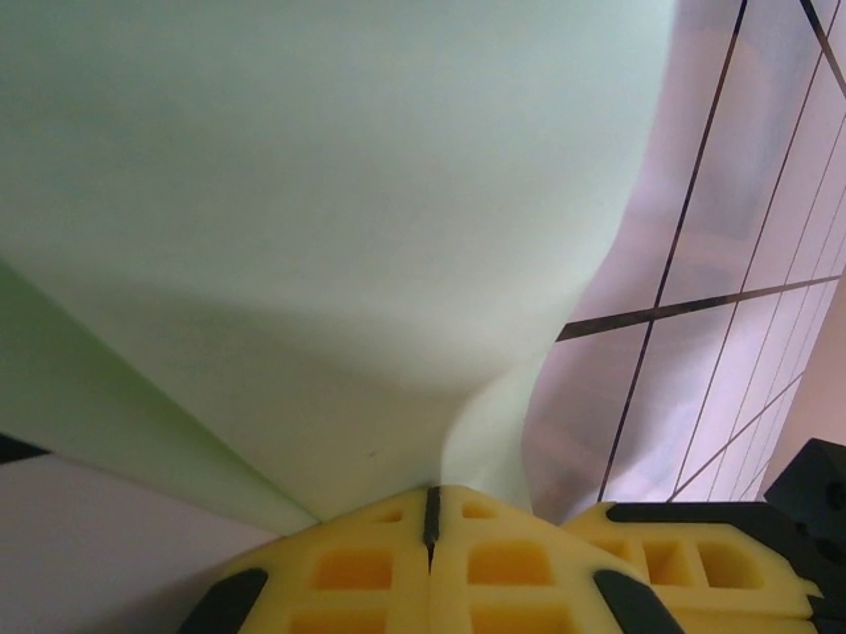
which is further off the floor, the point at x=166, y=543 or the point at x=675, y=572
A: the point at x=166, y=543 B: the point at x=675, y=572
B

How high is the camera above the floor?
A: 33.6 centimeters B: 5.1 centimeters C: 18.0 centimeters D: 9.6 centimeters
B

